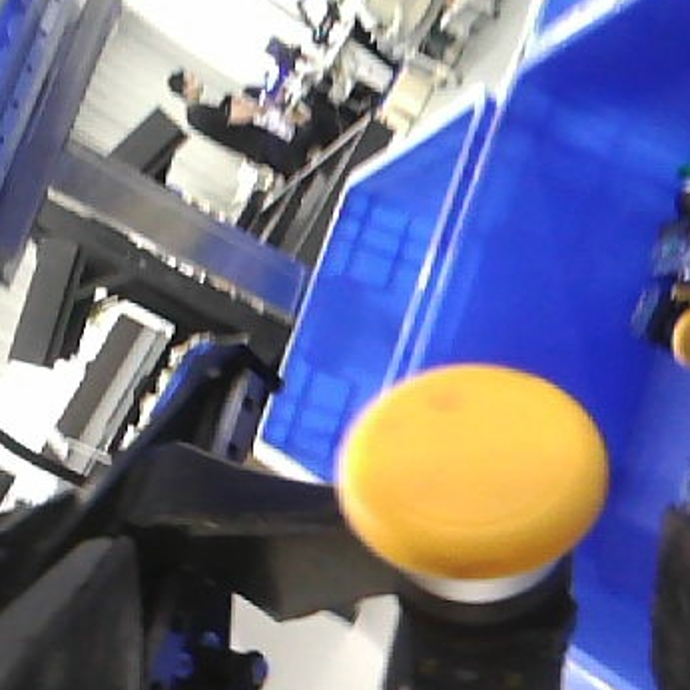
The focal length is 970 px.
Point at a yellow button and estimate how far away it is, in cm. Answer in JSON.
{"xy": [473, 465], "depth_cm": 13.9}
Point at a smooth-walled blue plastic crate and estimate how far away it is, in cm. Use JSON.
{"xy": [397, 216], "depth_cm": 110.6}
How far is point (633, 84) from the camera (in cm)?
60.2
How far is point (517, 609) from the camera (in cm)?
15.1
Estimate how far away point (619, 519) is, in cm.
62.4
